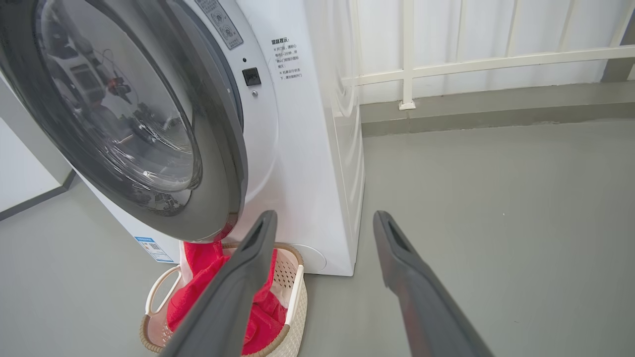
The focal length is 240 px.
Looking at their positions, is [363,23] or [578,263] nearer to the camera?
[578,263]

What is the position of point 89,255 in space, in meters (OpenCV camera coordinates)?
(-0.837, 0.209, 0.879)

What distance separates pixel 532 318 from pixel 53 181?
7.018 ft

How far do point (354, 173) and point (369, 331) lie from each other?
35.2 centimetres

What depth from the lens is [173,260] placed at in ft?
2.297

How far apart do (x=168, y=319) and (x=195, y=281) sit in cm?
8.2

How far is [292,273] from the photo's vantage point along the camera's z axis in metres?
0.532

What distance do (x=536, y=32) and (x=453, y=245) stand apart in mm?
1007

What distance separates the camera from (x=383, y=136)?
45.42 inches

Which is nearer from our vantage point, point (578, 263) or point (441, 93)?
point (578, 263)

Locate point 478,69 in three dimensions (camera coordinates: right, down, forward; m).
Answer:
(0.710, -0.564, 1.047)

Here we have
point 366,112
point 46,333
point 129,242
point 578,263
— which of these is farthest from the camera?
point 366,112

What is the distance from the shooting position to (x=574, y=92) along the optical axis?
3.182 ft

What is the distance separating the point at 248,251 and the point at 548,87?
1.535 meters

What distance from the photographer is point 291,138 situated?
36.6 cm

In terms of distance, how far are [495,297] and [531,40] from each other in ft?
3.578

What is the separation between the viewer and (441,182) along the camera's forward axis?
31.46 inches

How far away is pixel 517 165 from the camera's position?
2.580ft

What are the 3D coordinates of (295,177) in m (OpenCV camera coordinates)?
(-0.035, -0.035, 0.411)

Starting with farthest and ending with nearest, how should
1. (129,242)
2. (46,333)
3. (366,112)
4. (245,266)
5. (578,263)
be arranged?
(366,112)
(129,242)
(46,333)
(578,263)
(245,266)

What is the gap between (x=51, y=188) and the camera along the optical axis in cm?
138.7

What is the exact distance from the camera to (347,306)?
532mm

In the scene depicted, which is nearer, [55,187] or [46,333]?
[46,333]
